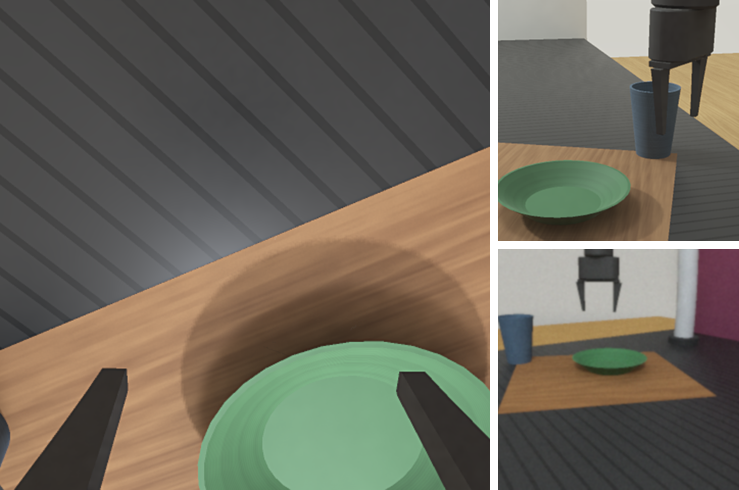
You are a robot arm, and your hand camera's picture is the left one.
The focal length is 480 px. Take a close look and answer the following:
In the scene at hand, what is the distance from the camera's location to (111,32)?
18.3 centimetres

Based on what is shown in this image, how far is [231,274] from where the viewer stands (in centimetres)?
22.2

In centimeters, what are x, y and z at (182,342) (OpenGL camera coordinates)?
(-3.1, -4.8, -23.5)

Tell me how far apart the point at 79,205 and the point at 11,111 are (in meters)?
0.05

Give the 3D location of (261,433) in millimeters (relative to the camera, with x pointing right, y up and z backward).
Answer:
(8, -98, -251)

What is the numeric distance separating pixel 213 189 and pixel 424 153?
3.52 inches

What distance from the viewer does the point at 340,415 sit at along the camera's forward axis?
249 mm

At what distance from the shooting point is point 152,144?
0.20 meters

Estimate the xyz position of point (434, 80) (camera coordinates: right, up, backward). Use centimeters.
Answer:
(7.5, 6.5, -19.6)

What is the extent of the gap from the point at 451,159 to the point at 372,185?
0.03 metres

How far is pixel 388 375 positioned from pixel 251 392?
0.07 m

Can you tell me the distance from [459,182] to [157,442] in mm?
197

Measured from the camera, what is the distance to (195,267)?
22.1cm

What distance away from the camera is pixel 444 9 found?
187 mm

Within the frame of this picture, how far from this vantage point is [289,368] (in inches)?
8.54

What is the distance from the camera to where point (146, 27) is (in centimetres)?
18.3

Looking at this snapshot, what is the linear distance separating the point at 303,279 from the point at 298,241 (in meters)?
0.02

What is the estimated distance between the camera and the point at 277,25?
0.610 ft
